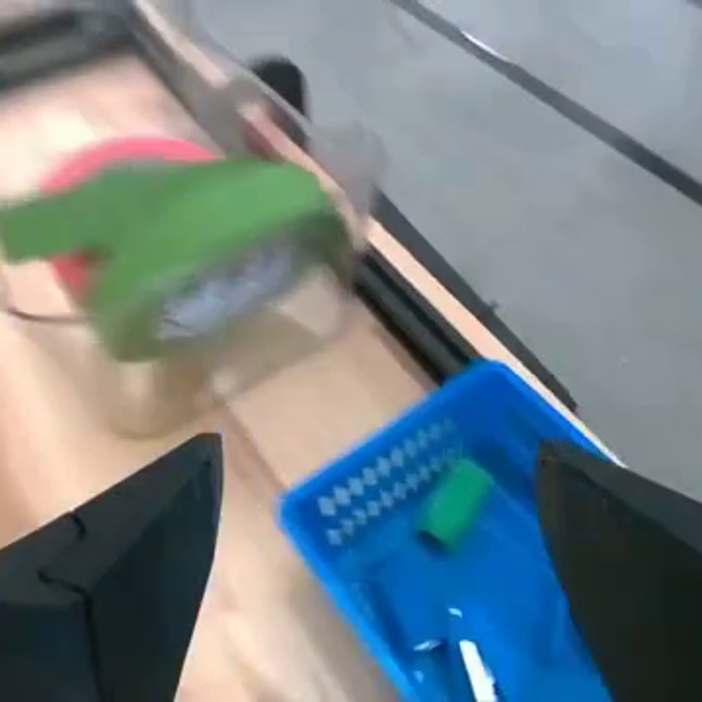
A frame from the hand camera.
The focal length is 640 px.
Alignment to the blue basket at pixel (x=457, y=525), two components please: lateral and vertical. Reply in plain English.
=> That's 44 millimetres to the right and 100 millimetres down.
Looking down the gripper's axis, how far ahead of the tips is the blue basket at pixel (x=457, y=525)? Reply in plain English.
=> That'd be 120 millimetres.
